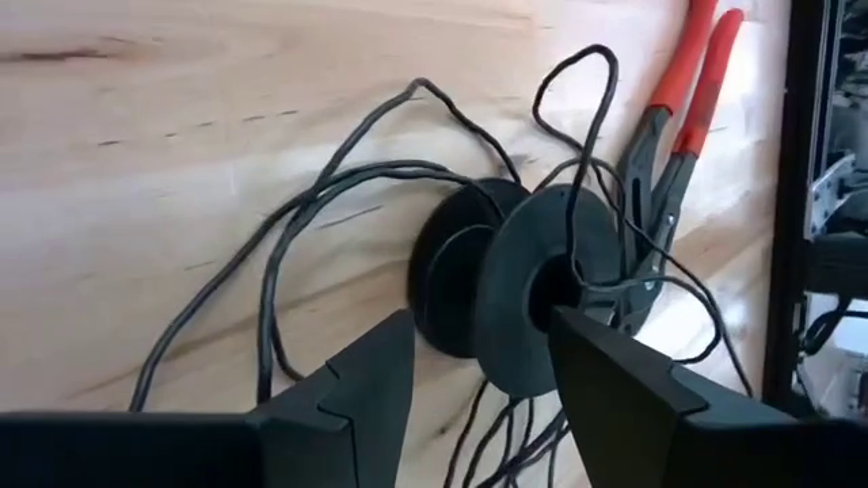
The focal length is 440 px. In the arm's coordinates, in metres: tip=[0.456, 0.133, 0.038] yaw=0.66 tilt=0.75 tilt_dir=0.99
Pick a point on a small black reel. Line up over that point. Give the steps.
Small black reel: at (522, 305)
Going straight down, the gripper lands at: (384, 296)
Gap right in the image ~ 0.026 m
Gap up in the image ~ -0.001 m
Image right, in the arm's axes = (cos(yaw), sin(yaw)) = (cos(0.66), sin(0.66)) = (0.790, 0.613)
Image up, in the arm's axes = (-sin(yaw), cos(yaw)) = (-0.613, 0.790)
Move = gap right * image right + gap up * image up = 0.026 * (0.790, 0.613) + (-0.001) * (-0.613, 0.790) = (0.021, 0.015) m
Target = tip + move = (0.456, 0.133) + (0.021, 0.015) = (0.477, 0.148) m
Length of the move = sqrt(0.021**2 + 0.015**2) = 0.026 m
Lined up to begin with (within 0.02 m)? 0.026 >= 0.02, so no
